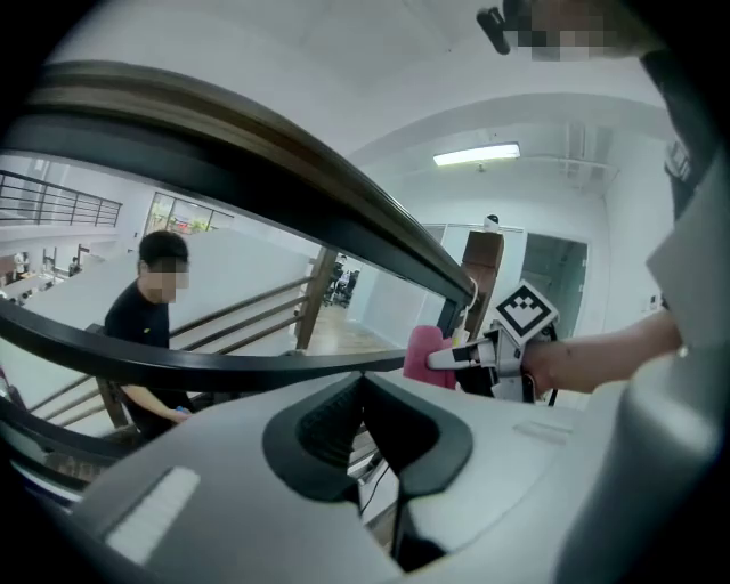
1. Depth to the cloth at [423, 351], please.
Somewhere near 26.8 cm.
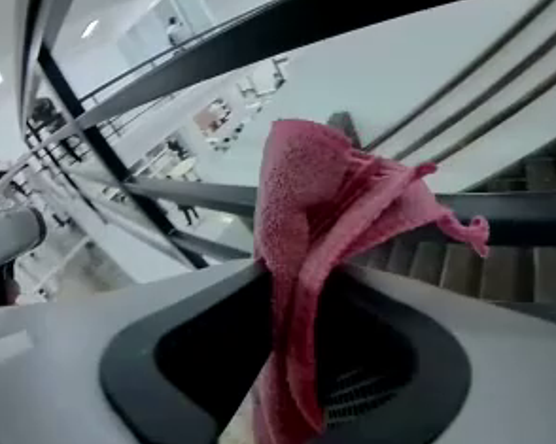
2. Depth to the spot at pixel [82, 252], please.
Somewhere near 184.6 cm.
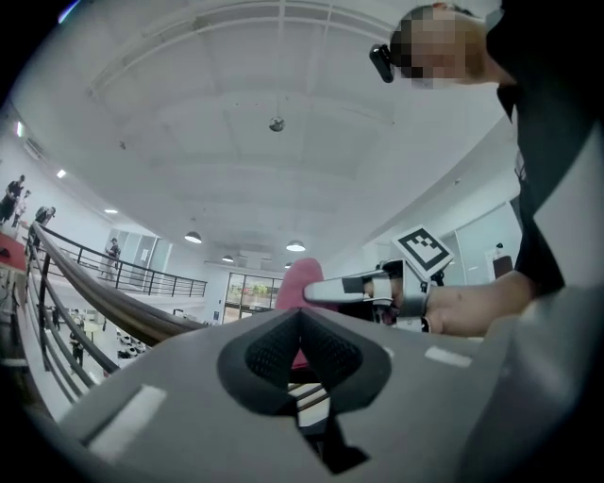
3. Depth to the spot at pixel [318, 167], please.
Somewhere near 263.7 cm.
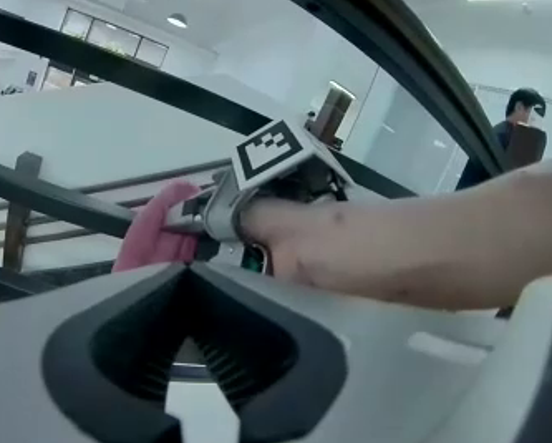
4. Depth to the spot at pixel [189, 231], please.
Somewhere near 28.9 cm.
